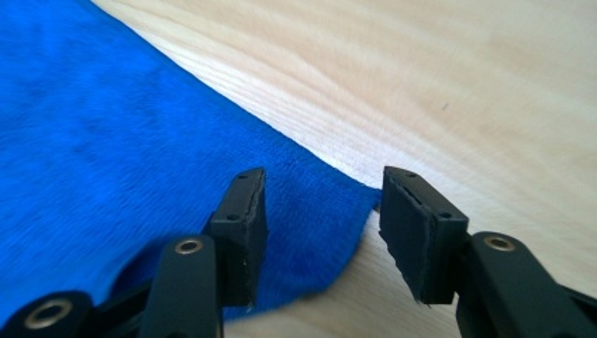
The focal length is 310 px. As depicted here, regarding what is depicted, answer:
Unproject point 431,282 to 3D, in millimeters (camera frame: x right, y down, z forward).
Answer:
(32, 27, 73)

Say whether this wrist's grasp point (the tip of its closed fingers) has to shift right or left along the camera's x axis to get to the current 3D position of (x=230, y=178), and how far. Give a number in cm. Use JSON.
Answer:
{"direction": "left", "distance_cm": 3.4}

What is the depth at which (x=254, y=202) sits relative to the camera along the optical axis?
8.0 centimetres

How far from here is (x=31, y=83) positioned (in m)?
0.142

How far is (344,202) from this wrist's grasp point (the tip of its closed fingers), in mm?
21

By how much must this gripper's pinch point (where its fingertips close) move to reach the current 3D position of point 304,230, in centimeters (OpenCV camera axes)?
(-0.6, 1.8, 1.1)

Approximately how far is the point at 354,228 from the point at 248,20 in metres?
0.122

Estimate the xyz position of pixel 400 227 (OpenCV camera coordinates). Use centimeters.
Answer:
(2.8, 1.6, 8.5)

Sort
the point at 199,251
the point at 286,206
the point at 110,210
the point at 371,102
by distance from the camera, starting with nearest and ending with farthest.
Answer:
the point at 199,251, the point at 110,210, the point at 286,206, the point at 371,102

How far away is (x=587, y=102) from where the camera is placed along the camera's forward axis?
0.507ft

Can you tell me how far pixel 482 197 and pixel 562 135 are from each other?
0.187 ft

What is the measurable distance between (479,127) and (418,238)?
3.89 inches

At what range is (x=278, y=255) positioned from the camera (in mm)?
119

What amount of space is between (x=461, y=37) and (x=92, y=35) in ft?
0.640

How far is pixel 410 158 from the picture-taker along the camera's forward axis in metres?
0.138

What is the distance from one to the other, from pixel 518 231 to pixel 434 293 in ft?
0.265

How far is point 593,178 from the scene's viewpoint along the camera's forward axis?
0.456 ft

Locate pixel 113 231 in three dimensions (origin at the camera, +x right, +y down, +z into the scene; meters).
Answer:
(-0.059, 0.020, 0.098)

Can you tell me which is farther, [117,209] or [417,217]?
[117,209]

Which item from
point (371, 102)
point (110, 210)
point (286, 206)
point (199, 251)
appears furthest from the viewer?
point (371, 102)

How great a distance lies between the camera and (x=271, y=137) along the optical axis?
0.454 feet

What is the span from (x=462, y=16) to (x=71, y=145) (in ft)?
0.693

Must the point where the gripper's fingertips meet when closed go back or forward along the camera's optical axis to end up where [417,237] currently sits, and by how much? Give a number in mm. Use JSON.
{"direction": "back", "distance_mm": 37}

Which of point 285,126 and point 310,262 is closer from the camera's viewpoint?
point 310,262

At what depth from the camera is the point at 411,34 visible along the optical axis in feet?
0.545

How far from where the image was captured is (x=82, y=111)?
0.138 metres

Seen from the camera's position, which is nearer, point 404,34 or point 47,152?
point 47,152
